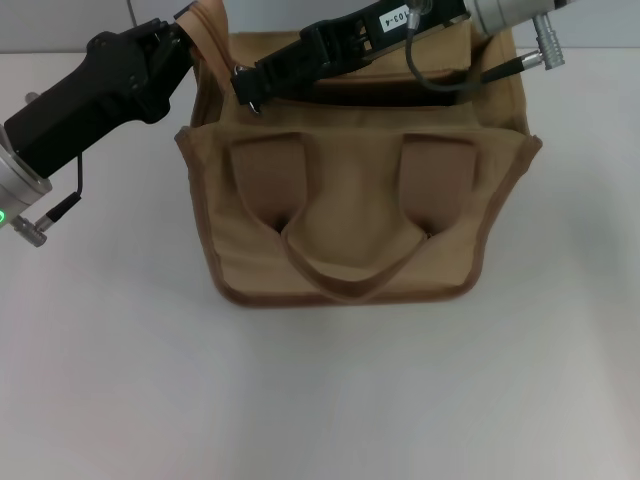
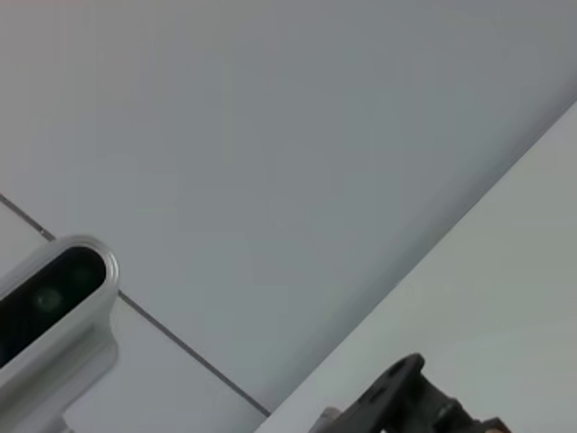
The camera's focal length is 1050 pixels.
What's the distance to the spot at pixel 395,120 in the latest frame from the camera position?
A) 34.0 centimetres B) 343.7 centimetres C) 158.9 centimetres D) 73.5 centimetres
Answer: D) 73.5 centimetres
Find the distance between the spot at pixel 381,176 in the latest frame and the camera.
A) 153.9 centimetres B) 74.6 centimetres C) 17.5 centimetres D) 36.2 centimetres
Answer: B) 74.6 centimetres
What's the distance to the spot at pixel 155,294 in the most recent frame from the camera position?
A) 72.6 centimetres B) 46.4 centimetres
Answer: A) 72.6 centimetres
